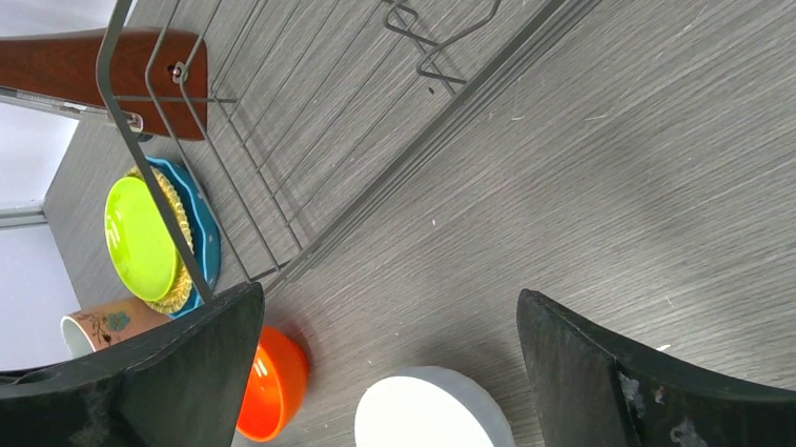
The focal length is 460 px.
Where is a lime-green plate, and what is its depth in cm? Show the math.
Location: (138, 237)
Edges: (112, 187), (163, 296)
Size in pixels = √((163 − 112)² + (296 − 187)²) = 120 px
Physical size ≈ 14.7 cm
Depth = focal length × physical size ÷ size in pixels = 460 × 14.7 ÷ 120 = 56.4 cm
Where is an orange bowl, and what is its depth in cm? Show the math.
Location: (280, 371)
Edges: (260, 441), (289, 339)
Size in pixels = √((289 − 260)² + (441 − 339)²) = 106 px
Physical size ≈ 10.0 cm
Depth = focal length × physical size ÷ size in pixels = 460 × 10.0 ÷ 106 = 43.4 cm
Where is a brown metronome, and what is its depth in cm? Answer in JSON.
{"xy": [32, 72], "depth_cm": 36.9}
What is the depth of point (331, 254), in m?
0.409
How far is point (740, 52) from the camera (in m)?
0.222
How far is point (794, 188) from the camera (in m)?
0.219
